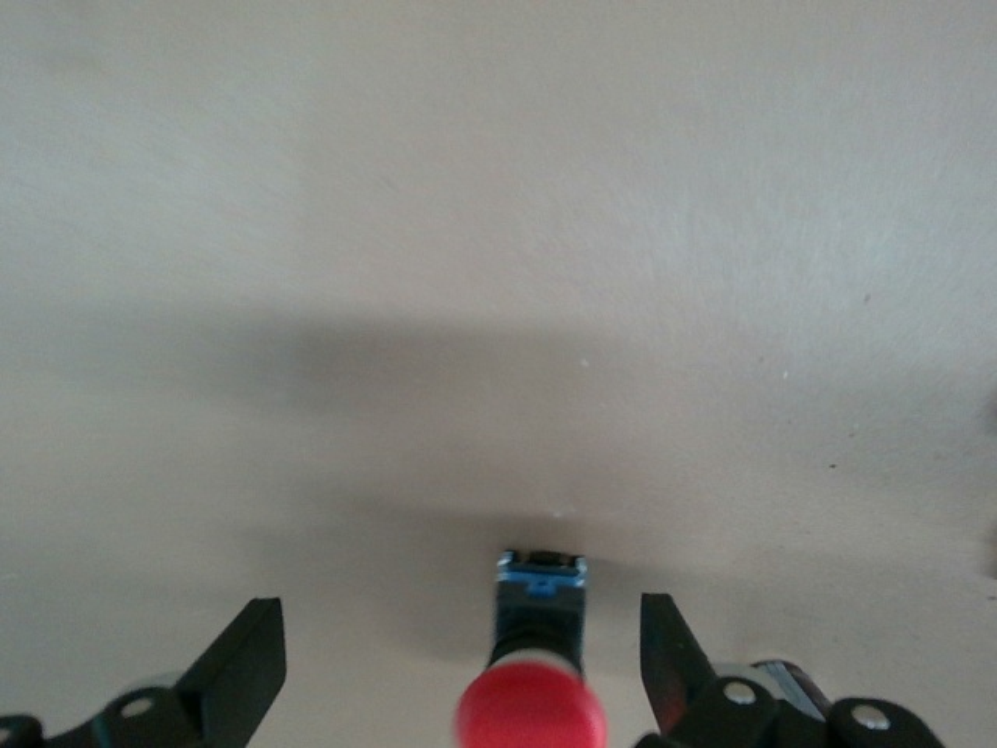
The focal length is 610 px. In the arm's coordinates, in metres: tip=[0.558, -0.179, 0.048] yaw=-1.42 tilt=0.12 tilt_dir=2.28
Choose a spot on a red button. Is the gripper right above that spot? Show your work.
Red button: at (530, 709)
Spot straight below the gripper: (491, 527)
Error right in the image ≈ 0.018 m
Error up in the image ≈ -0.018 m
Image right, in the arm's axes = (cos(yaw), sin(yaw)) = (cos(-1.42), sin(-1.42)) = (0.150, -0.989)
Image up, in the arm's axes = (-sin(yaw), cos(yaw)) = (0.989, 0.150)
Move = error right · image right + error up · image up = 0.018 · (0.150, -0.989) + (-0.018) · (0.989, 0.150) = (-0.015, -0.021) m
Target = tip + move = (0.558, -0.179) + (-0.015, -0.021) = (0.543, -0.200) m
Distance to move = √((-0.015)² + (-0.021)²) = 0.026 m
Lined up (within 0.02 m)? 0.026 ≥ 0.02, so no
